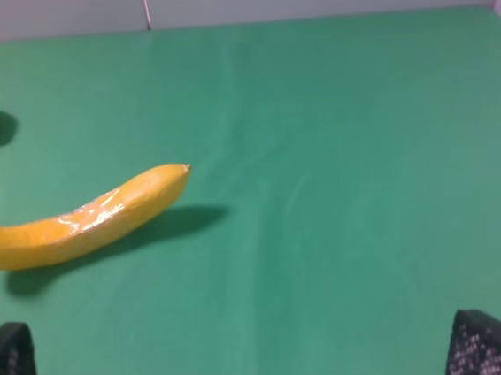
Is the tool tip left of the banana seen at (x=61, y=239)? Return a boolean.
False
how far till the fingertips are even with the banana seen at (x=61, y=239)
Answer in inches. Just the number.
10.9
